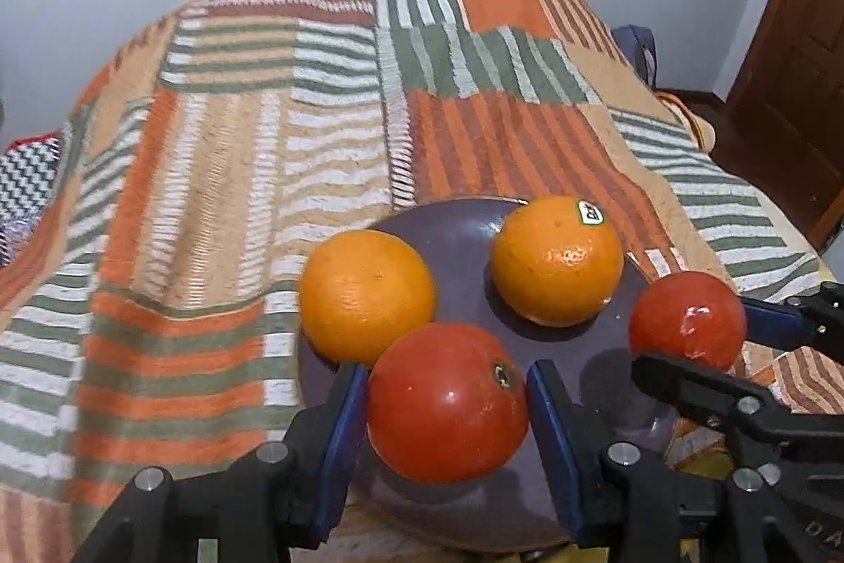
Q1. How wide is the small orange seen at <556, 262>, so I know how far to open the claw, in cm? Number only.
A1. 6.5

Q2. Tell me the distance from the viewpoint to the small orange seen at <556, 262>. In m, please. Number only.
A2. 0.192

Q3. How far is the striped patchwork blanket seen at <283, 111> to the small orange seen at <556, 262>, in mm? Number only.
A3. 241

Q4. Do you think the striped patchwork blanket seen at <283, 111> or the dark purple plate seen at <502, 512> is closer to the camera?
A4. dark purple plate

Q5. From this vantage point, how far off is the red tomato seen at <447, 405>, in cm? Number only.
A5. 10.2

